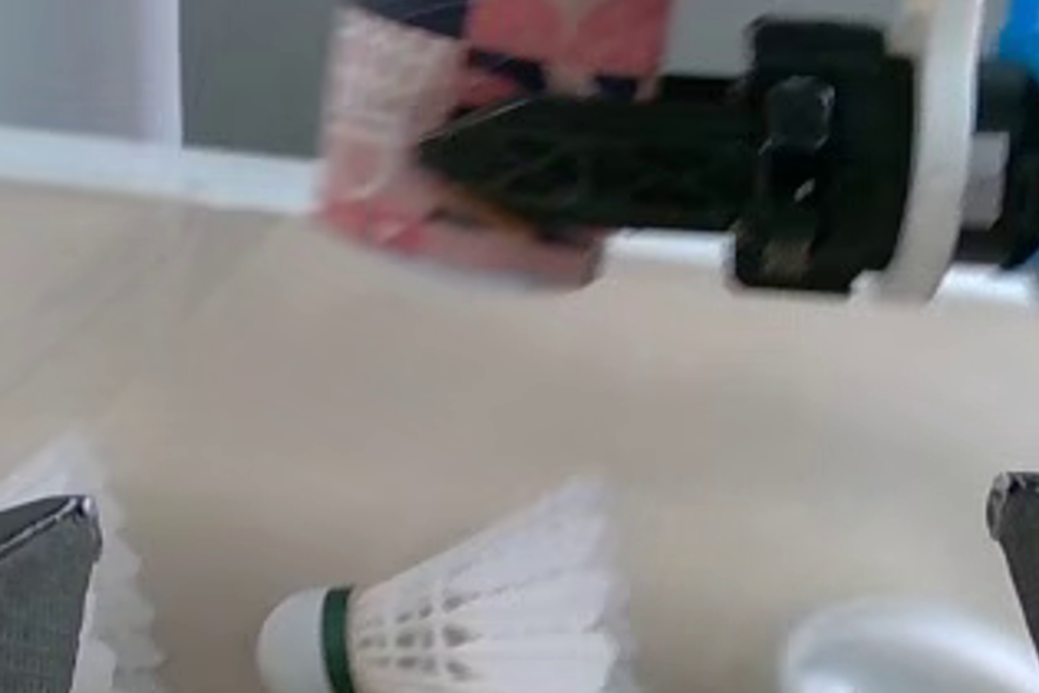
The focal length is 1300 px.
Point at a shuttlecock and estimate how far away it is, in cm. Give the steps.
Pixel: (506, 638)
Edges: (258, 665), (625, 624)
Span in the image = sqrt((625 - 258)**2 + (665 - 624)**2) = 369 px
True span ~ 8.1 cm
Depth = focal length * true span / span in the image = 1300 * 8.1 / 369 = 28.5 cm
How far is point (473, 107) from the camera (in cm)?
30.0
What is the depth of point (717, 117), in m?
0.29
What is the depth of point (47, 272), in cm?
52.9
